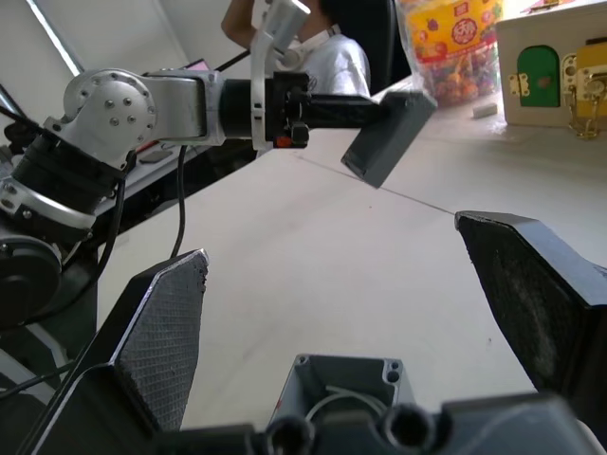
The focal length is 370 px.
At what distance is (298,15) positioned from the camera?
24.6 cm

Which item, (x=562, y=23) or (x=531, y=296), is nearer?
(x=531, y=296)

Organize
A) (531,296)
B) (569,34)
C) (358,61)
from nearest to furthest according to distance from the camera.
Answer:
(531,296) → (569,34) → (358,61)

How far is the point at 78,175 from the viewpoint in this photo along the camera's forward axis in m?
0.26

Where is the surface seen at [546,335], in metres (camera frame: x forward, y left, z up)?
(0.068, -0.045, -0.020)

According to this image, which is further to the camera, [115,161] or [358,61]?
[358,61]

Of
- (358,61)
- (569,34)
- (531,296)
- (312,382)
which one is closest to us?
(531,296)

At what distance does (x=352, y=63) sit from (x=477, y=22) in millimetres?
393

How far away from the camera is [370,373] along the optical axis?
8.78 inches

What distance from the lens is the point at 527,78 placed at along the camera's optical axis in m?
0.43

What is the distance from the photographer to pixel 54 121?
0.839 ft

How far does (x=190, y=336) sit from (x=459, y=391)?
201mm

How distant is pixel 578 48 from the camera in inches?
14.51

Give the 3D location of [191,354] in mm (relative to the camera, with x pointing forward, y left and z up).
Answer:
(86, 26, -30)

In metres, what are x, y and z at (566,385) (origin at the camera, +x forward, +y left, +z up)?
(0.065, -0.046, -0.028)

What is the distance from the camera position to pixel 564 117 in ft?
1.37

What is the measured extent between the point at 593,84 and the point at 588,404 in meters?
0.43

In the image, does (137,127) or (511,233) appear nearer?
(511,233)

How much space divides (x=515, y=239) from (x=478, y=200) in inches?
13.39

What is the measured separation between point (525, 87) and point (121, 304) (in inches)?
19.85

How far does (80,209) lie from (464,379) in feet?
0.95

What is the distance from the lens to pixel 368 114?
0.956ft

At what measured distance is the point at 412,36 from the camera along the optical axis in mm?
589
